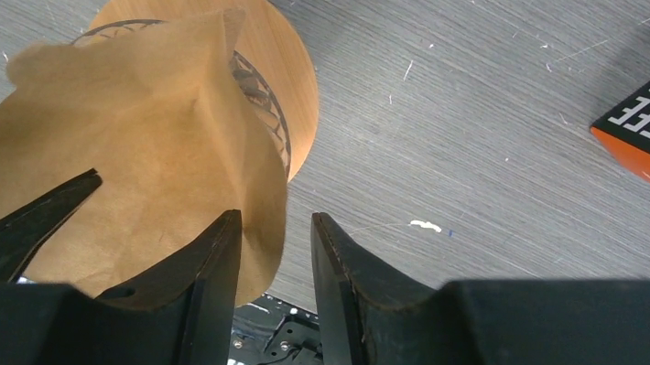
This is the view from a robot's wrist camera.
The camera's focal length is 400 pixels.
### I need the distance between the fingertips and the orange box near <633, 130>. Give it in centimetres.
30.7 cm

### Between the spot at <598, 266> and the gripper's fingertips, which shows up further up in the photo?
the gripper's fingertips

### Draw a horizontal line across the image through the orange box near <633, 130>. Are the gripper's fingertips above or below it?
below

